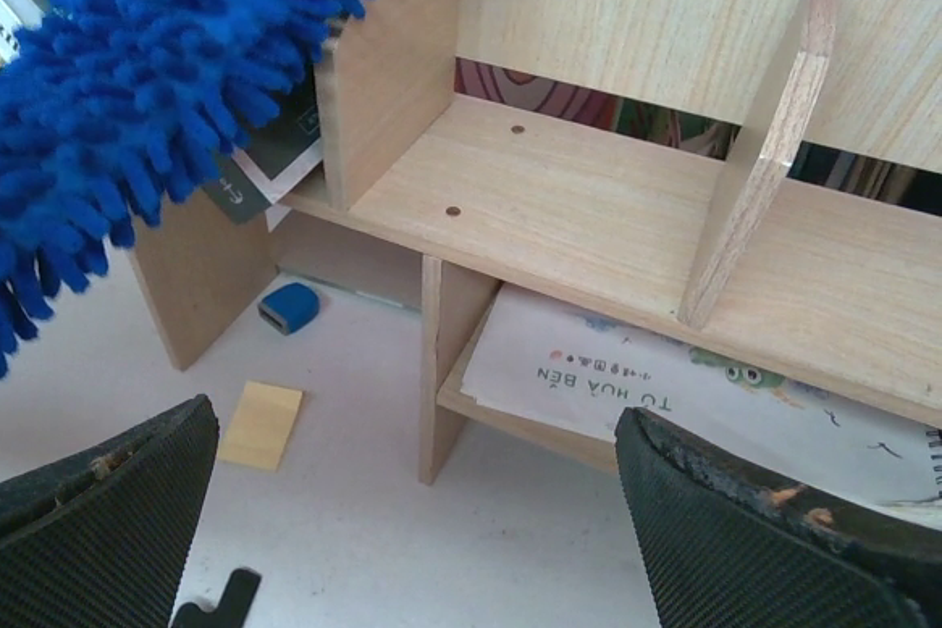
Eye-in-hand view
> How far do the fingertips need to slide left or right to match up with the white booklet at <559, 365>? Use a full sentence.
The side offset from the fingertips to the white booklet at <559, 365> works out to 89 millimeters right.
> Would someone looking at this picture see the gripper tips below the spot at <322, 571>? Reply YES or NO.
NO.
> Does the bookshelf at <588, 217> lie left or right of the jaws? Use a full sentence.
The side of the gripper that the bookshelf at <588, 217> is on is the right.
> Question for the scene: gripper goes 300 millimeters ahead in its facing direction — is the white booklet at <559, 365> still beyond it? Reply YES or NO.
NO
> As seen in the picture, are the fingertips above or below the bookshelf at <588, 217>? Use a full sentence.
The fingertips appear below the bookshelf at <588, 217> in the picture.
